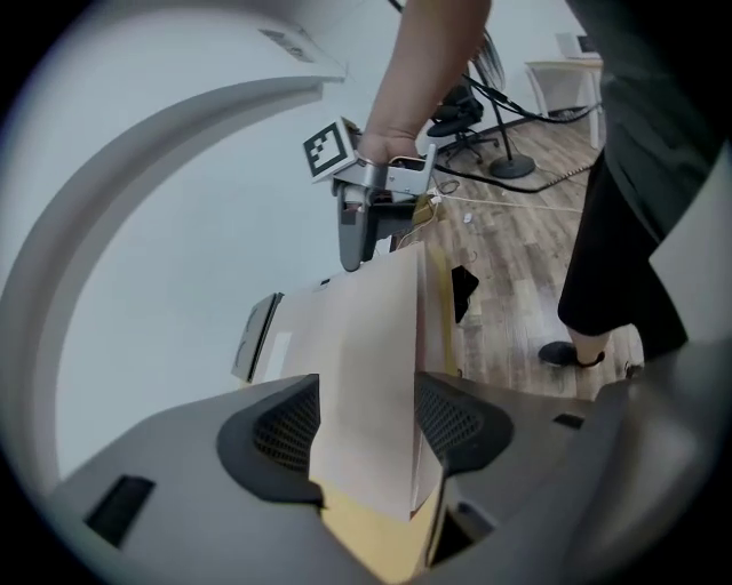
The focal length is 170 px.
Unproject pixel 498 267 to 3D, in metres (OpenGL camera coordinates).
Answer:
(0.754, 0.133, -0.851)

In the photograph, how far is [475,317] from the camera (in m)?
0.82

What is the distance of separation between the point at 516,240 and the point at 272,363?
128.5 cm

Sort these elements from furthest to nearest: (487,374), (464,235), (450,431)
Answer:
(464,235) → (487,374) → (450,431)

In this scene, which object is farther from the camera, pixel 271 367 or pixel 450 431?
pixel 271 367

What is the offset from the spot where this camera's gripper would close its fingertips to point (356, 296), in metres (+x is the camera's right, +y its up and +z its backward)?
(-0.021, 0.047, -0.098)

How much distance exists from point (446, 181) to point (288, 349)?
197.9 centimetres

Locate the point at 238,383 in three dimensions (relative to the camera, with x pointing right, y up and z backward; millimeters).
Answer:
(-420, -303, -448)

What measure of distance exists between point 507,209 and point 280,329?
1.48 m

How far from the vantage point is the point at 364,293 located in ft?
0.66

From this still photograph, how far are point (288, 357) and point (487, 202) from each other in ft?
5.12

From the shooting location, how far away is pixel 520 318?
2.184 feet

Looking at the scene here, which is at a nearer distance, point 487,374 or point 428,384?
point 428,384

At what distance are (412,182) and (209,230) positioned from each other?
65.7cm

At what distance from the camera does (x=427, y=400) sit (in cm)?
8.2

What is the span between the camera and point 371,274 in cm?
21.2

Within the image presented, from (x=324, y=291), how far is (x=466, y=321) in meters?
0.86

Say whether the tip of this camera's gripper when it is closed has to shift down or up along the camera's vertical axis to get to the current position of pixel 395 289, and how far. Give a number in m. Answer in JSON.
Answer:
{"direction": "up", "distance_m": 0.055}

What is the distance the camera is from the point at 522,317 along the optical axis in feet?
2.18

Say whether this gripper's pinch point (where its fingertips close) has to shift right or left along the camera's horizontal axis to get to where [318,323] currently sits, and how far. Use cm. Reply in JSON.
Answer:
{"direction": "left", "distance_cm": 6.2}

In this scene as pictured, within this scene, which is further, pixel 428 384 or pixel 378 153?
pixel 378 153

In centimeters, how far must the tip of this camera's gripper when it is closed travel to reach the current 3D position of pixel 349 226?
16.1

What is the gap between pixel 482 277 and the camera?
0.89 metres

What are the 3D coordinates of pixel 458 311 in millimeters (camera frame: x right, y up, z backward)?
(504, -114, -888)

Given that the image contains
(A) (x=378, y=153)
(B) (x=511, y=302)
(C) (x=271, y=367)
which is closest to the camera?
(A) (x=378, y=153)

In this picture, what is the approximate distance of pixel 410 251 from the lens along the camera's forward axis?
0.631 ft

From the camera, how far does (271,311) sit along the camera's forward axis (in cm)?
41.7
